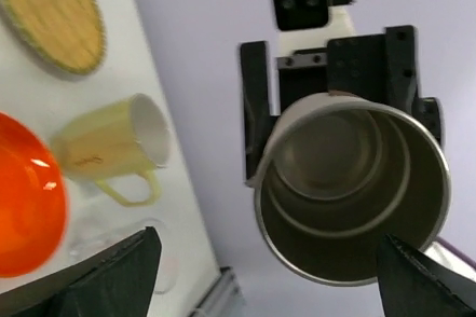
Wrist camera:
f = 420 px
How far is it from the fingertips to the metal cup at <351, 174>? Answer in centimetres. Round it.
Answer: 10
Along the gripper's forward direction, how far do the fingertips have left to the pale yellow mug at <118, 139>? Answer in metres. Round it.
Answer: 0.23
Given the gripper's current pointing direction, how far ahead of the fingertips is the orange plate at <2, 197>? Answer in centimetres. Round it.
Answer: 15
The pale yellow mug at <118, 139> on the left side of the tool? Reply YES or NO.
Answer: YES.
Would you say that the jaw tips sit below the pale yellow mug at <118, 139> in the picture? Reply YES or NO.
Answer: YES.
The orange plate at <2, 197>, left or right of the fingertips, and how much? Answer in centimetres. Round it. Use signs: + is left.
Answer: 25
